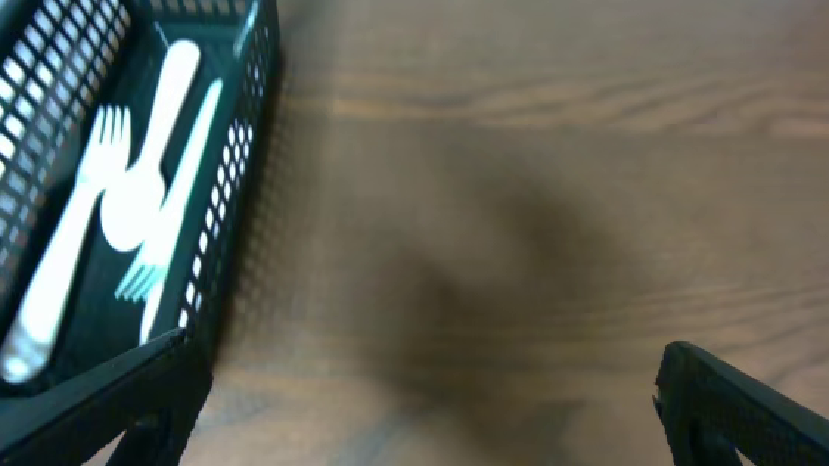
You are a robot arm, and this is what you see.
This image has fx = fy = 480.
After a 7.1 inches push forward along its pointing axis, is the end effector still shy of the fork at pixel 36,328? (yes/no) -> No.
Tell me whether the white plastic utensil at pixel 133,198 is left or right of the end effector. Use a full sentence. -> Compared with the jaws, the white plastic utensil at pixel 133,198 is off to the left.
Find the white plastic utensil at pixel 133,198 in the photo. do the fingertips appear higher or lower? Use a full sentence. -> In the photo, the fingertips appear lower than the white plastic utensil at pixel 133,198.
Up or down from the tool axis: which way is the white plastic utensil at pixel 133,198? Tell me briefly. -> Go down.
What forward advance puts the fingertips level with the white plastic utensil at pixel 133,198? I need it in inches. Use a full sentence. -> The white plastic utensil at pixel 133,198 lies ahead of the gripper tips, along the gripper axis, by 7.1 inches.
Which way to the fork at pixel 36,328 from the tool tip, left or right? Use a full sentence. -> Relative to my fingers, the fork at pixel 36,328 is on my left.
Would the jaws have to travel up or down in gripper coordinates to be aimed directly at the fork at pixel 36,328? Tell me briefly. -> Move down.
